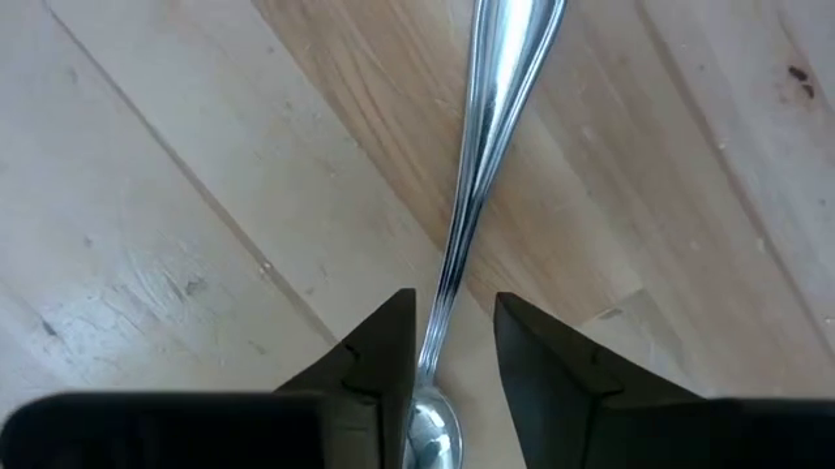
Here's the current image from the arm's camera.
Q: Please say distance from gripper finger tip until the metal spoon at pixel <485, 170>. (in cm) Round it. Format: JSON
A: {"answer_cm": 4}
